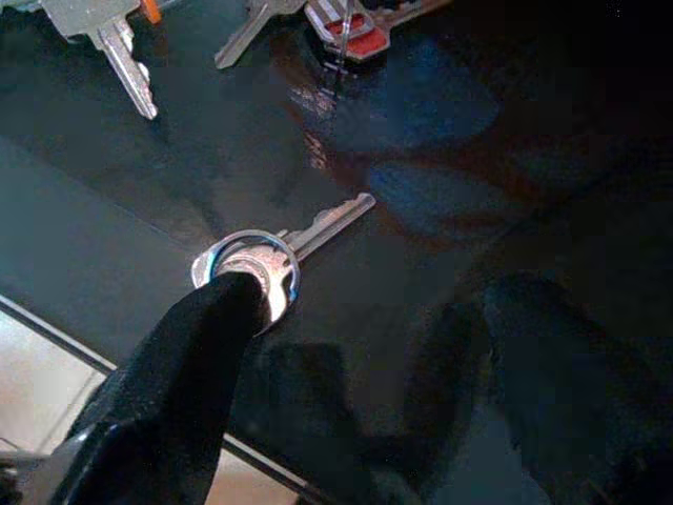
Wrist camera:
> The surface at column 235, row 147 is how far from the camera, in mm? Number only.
132
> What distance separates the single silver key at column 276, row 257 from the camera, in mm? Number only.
115
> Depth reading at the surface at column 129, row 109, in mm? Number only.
132
